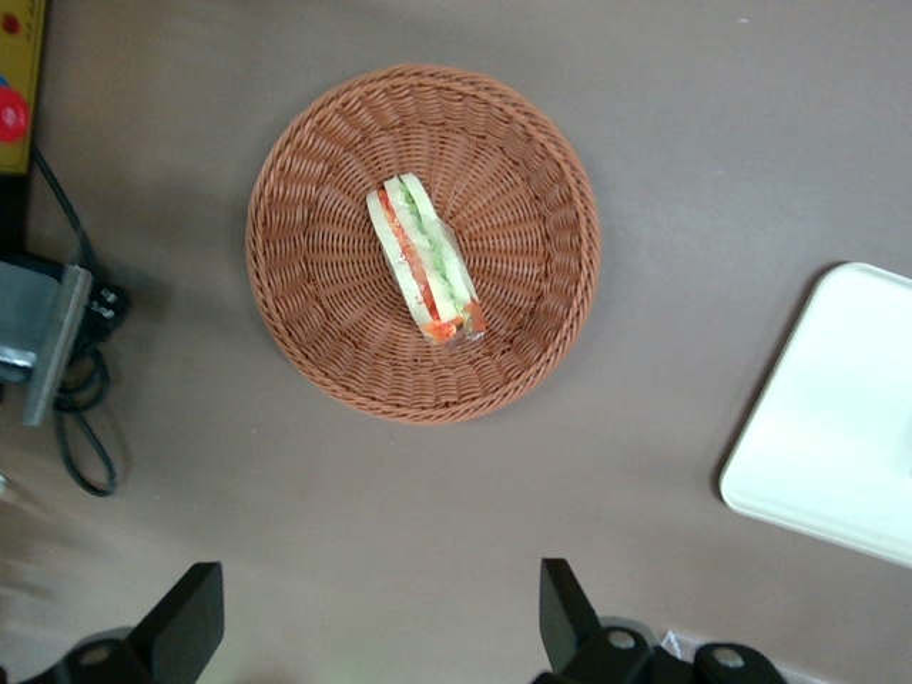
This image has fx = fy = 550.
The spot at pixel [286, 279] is 0.030m above the tabletop.
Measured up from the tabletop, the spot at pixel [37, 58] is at 0.017m.
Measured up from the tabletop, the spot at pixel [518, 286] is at 0.015m.
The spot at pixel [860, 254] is 0.000m above the tabletop.
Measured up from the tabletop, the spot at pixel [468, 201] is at 0.021m.
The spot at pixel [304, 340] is 0.040m above the tabletop.
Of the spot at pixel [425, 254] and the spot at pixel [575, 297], the spot at pixel [425, 254] is higher.
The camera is 0.516m above the tabletop.
